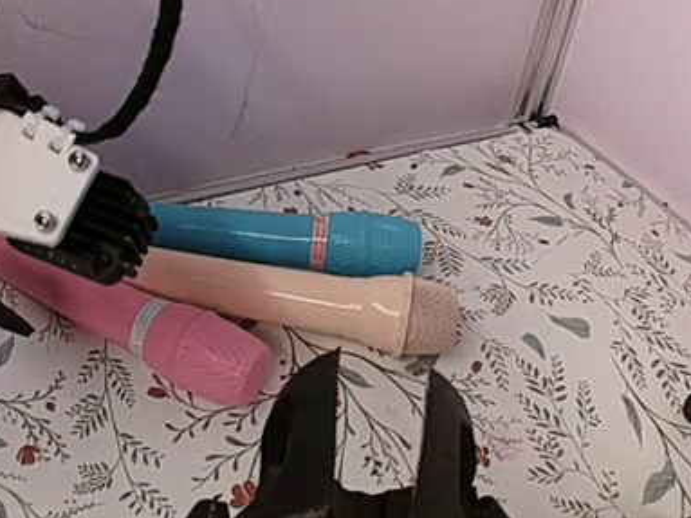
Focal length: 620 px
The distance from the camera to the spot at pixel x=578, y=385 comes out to 14.5 in.
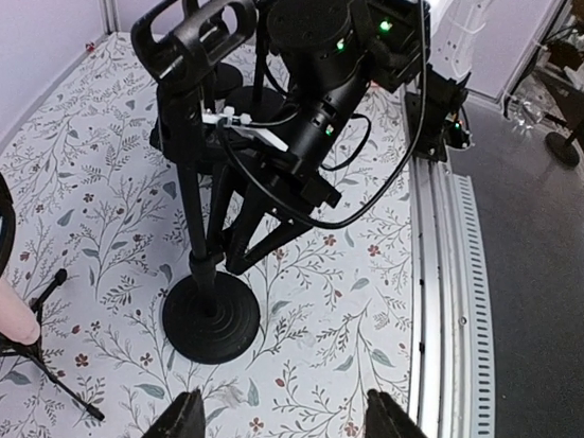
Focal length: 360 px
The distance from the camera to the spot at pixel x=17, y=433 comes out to 10.8 in.
